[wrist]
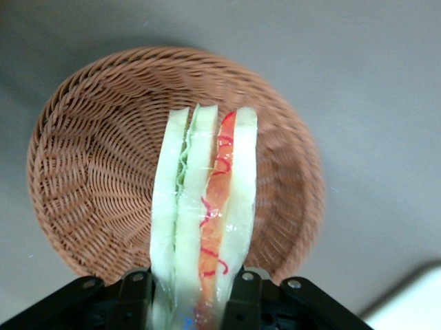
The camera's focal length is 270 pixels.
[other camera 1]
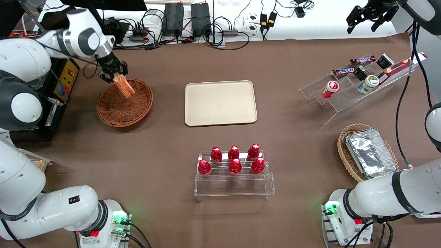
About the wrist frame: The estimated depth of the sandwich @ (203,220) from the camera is 11.9 cm.
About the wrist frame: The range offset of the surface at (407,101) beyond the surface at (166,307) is 15.9 cm.
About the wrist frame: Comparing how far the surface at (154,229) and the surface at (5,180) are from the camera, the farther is the surface at (5,180).
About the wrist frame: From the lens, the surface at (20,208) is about 34.3 cm away.
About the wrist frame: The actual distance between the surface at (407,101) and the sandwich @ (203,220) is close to 26.6 cm.
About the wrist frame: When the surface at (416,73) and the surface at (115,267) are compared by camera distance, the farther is the surface at (115,267).
